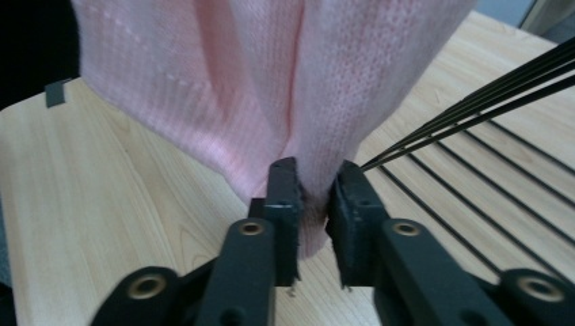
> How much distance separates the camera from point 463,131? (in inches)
11.2
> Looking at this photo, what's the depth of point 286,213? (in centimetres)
7.6
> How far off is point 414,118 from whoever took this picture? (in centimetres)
30.1
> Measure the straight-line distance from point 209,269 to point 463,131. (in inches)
11.6
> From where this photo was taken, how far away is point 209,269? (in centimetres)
6.7
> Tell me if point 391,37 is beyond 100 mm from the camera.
nope
